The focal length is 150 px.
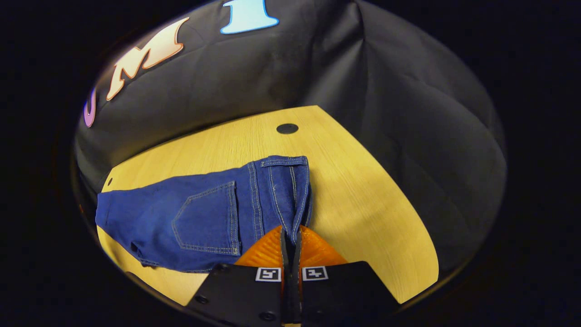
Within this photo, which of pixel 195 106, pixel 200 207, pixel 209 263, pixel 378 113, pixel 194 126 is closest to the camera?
pixel 209 263

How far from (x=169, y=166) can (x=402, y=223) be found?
0.536 meters

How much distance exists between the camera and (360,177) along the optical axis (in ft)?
0.782

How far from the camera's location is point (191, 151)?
1.092 ft

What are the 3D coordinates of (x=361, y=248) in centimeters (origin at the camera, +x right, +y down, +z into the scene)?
(9.3, 12.1, 14.7)

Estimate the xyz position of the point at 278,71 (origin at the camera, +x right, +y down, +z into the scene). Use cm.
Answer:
(-3.9, -32.8, 34.6)

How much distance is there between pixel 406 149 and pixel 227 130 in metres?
0.682

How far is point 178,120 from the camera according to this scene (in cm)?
33.7

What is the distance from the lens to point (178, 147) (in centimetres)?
35.6

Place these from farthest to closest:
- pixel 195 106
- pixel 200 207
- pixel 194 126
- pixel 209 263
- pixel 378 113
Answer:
pixel 378 113 → pixel 194 126 → pixel 195 106 → pixel 200 207 → pixel 209 263

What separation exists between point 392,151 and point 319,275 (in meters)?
0.683

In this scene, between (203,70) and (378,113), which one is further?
(378,113)

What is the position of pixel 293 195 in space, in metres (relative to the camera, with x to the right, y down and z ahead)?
(0.003, 0.041, 0.180)

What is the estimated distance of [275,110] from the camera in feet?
1.485

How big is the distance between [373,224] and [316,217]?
0.088 meters

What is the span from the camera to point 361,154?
0.927ft

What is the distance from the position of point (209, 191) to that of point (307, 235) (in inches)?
6.99

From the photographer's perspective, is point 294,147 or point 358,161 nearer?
point 358,161

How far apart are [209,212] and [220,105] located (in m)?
0.352

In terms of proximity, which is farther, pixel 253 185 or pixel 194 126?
pixel 194 126

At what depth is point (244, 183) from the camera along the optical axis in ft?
0.717

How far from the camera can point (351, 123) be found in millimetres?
607

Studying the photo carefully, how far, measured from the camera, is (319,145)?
12.18 inches
